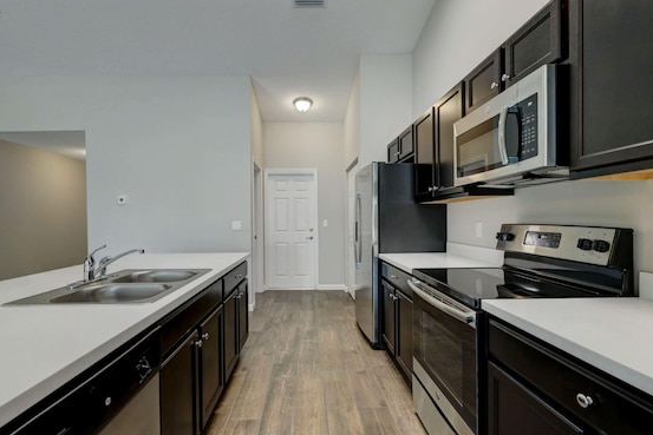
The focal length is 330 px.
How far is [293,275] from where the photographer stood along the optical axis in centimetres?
569

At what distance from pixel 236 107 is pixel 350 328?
2.96m

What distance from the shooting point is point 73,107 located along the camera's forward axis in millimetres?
3988

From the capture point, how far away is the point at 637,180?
1.29 meters

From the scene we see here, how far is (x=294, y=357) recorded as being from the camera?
285 cm

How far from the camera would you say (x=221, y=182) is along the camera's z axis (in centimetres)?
408

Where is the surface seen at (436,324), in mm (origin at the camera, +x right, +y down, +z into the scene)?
(539, 533, 1665)

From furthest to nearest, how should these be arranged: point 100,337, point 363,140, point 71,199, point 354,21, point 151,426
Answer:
point 71,199, point 363,140, point 354,21, point 151,426, point 100,337

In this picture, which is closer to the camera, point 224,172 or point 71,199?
point 224,172

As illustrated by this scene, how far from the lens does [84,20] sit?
3.04m

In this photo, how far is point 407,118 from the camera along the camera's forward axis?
3814 millimetres

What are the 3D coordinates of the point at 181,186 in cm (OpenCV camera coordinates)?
(-182, -38, 405)

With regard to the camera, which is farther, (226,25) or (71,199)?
(71,199)

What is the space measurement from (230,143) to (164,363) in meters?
3.32

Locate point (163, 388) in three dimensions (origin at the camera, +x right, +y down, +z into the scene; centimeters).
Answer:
(-59, 62, 116)

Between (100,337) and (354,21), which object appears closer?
(100,337)

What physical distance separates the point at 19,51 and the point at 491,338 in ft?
16.6

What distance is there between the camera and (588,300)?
4.04 ft

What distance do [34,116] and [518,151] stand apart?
17.1 feet

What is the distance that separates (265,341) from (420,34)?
3466 millimetres

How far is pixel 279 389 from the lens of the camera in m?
2.31

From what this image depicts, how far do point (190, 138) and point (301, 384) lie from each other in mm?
3154

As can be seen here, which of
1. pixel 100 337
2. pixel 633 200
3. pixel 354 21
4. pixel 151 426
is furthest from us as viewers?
pixel 354 21
